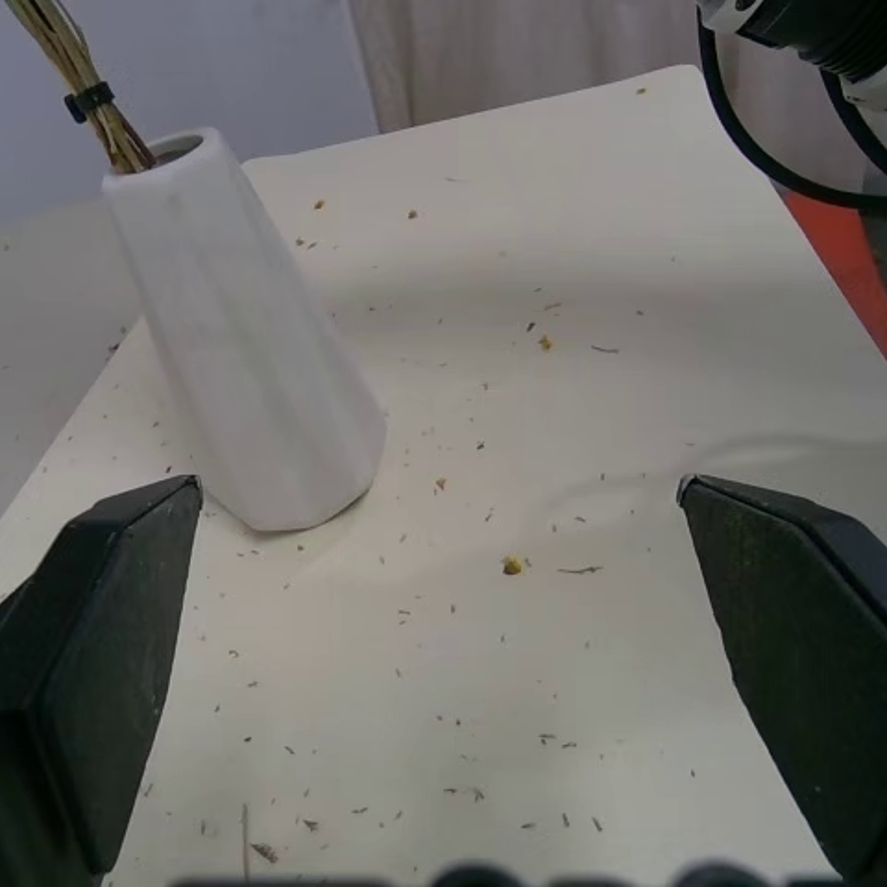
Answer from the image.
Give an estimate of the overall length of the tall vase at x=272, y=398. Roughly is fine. It measures roughly 0.14 meters.
